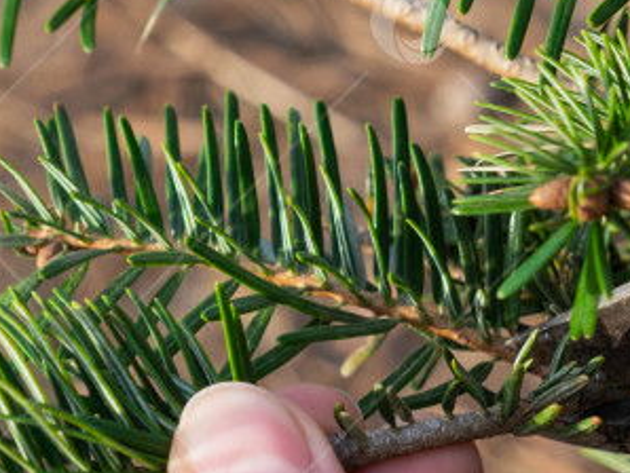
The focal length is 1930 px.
how far away is the conifer twig at <280, 279> from the camera in this shot
Give it in cm. Answer in JSON. Answer: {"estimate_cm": 25.9}
